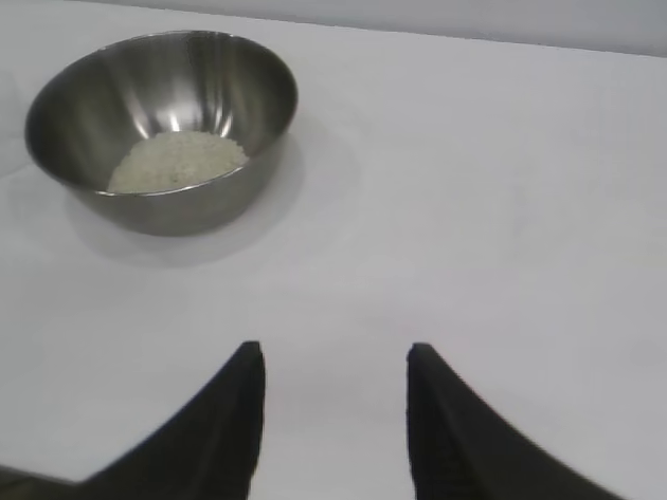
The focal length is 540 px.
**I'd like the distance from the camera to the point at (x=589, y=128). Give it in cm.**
48.3 centimeters from the camera.

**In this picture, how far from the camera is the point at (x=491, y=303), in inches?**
Estimated at 14.4 inches.

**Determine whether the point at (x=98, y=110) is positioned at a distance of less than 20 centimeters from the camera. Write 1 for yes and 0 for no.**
0

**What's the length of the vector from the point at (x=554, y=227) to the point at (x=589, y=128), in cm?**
~13.2 centimeters

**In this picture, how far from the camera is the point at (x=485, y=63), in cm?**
About 55.2 centimeters.

